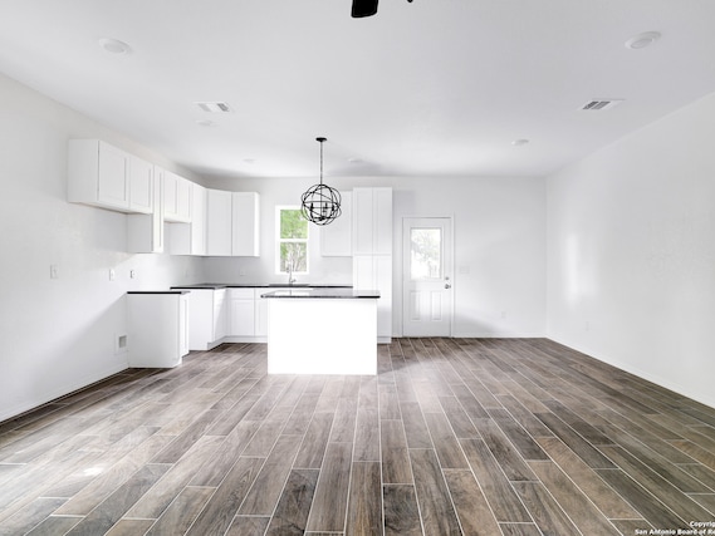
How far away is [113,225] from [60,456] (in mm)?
2792

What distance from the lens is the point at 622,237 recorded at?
5.23m

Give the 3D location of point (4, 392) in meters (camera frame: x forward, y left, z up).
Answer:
(3.26, 2.84, -1.00)

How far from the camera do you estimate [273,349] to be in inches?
190

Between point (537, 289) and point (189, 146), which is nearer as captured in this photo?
point (189, 146)

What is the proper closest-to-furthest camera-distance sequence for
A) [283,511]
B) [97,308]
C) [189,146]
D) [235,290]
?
[283,511] < [97,308] < [189,146] < [235,290]

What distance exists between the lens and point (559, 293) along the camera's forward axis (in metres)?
6.88

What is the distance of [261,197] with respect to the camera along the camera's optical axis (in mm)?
7319

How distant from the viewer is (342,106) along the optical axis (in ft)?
13.3

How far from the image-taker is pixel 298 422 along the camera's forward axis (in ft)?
10.9

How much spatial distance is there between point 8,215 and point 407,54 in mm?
3399

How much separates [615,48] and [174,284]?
5.81m

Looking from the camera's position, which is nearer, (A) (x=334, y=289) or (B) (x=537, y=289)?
(A) (x=334, y=289)

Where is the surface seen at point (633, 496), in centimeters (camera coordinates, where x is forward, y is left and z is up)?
(227, -145, -120)

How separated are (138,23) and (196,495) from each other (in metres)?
2.84

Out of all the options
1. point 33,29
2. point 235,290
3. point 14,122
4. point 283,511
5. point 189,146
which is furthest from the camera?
point 235,290

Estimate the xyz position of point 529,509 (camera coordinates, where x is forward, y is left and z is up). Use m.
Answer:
(2.13, -0.85, -1.20)

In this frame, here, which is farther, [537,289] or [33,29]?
[537,289]

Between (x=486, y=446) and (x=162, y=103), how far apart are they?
4.04 m

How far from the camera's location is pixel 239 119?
442cm

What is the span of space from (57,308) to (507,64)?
442cm

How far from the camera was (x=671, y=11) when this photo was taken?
2607 millimetres

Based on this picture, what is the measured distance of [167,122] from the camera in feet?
14.7
